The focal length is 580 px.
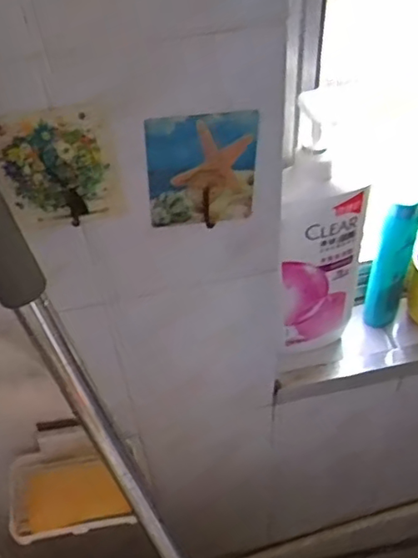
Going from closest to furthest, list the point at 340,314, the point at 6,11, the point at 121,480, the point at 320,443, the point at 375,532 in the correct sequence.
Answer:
the point at 6,11, the point at 121,480, the point at 340,314, the point at 320,443, the point at 375,532

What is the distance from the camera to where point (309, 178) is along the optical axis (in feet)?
1.686

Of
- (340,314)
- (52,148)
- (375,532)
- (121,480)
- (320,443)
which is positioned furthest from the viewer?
(375,532)

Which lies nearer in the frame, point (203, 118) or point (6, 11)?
point (6, 11)

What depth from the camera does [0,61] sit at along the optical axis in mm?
346

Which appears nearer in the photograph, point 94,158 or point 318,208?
point 94,158

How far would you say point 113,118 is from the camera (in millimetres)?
381

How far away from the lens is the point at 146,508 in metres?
0.528

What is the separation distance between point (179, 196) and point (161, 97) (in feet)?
0.250

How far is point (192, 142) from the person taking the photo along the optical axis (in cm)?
40.6

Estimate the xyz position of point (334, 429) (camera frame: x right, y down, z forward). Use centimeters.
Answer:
(18.8, 22.5, 85.5)

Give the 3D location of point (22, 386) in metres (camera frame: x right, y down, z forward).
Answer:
(-0.156, 0.090, 0.485)

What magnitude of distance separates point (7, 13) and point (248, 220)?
0.702 ft

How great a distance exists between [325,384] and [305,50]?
355 millimetres

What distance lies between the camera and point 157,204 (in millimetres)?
432

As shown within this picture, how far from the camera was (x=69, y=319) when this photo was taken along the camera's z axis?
48.6cm

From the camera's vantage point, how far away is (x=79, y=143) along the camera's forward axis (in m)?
0.387

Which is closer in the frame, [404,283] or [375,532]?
[404,283]

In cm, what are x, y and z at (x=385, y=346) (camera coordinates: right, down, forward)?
(20.6, 7.9, 67.1)

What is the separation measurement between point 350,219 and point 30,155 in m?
0.296

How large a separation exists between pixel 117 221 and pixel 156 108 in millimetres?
91

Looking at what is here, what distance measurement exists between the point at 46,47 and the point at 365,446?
75.5 centimetres

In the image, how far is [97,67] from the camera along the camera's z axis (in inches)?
14.01
